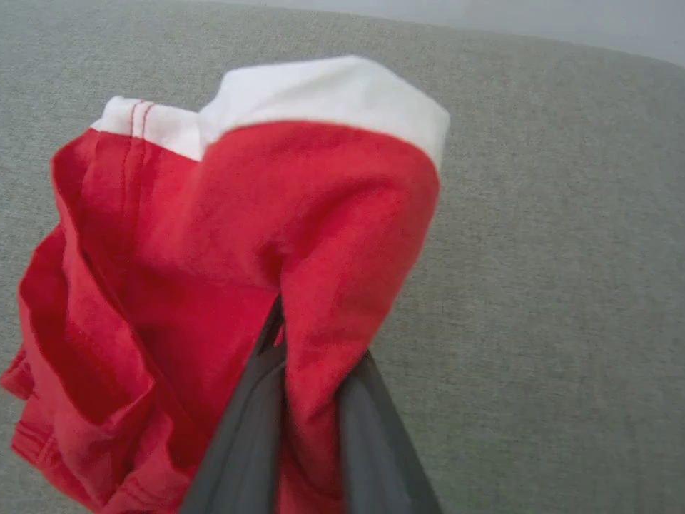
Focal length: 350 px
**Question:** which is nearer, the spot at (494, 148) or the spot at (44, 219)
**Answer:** spot at (44, 219)

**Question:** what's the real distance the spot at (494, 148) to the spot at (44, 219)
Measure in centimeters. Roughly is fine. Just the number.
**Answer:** 25

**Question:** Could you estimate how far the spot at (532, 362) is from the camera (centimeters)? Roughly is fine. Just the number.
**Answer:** 16

